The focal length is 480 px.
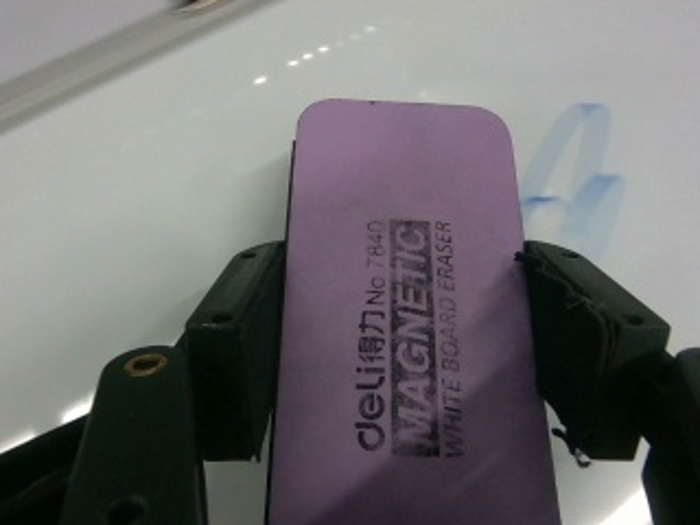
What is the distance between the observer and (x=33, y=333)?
12.4 centimetres

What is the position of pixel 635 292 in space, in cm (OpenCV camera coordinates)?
(7.7, 0.8, 12.6)

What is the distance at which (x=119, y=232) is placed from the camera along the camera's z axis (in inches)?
5.29

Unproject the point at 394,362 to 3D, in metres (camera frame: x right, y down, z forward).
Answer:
(0.008, 0.017, 0.082)

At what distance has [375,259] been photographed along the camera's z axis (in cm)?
8.9

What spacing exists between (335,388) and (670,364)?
5.0 centimetres

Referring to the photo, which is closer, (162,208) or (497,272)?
(497,272)

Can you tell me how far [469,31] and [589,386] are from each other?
0.134 meters

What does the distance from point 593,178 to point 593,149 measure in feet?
0.034

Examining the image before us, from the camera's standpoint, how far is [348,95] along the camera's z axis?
5.95 inches

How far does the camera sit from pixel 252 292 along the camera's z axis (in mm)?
76

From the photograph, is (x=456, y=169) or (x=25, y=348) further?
(x=25, y=348)

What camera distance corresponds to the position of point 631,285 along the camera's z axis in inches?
4.97

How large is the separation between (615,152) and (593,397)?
0.102 m

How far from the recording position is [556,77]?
0.503 feet

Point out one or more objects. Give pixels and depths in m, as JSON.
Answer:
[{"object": "purple whiteboard eraser", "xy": [410, 318], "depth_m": 0.085}]

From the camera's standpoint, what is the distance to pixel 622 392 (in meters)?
0.067
